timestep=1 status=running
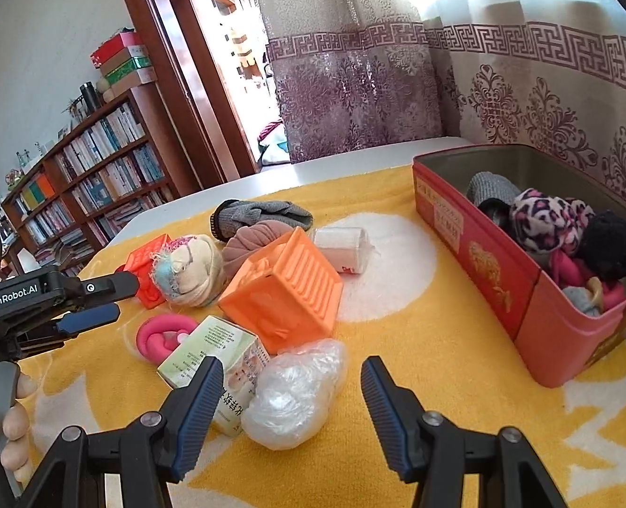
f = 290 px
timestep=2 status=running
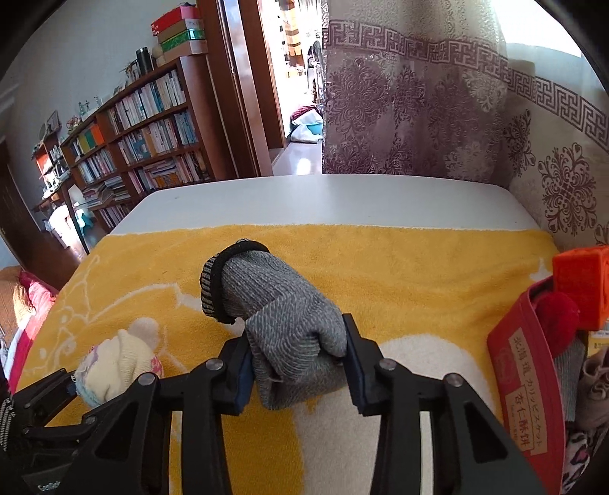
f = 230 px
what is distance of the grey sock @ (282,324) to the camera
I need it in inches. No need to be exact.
3
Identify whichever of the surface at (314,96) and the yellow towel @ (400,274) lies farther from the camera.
surface at (314,96)
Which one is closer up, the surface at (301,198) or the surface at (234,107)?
surface at (301,198)
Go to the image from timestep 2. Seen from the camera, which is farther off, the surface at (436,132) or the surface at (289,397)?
surface at (436,132)
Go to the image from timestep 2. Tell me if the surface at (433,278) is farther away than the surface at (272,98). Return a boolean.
false
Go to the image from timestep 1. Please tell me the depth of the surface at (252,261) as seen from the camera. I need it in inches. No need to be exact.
8
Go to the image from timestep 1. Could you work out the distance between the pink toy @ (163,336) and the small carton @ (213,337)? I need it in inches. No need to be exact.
3
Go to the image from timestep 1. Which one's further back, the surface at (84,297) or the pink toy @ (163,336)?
pink toy @ (163,336)
